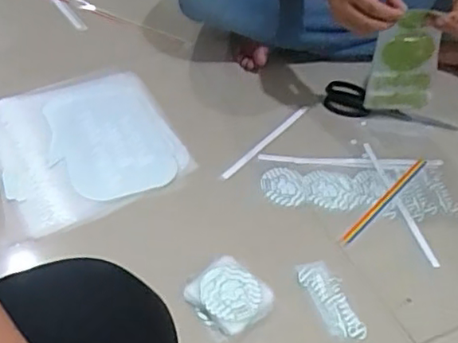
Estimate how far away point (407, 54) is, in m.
0.866
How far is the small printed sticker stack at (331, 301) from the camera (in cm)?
70.3
